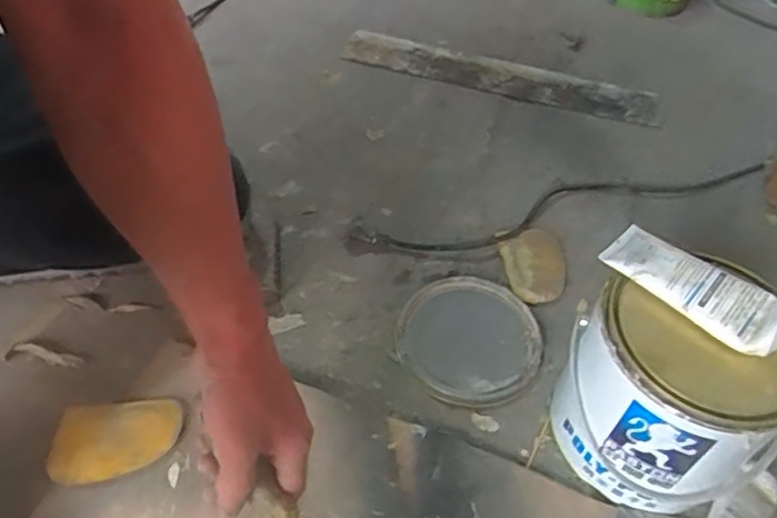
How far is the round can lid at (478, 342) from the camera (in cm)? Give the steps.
Endpoints: (395, 342), (543, 342)
Real span ≈ 14.6 cm
Span in pixels = 543 - 395 = 148 px
Focal length ≈ 630 px
Distance = focal length × real span / span in pixels = 630 × 14.6 / 148 = 62.1 cm
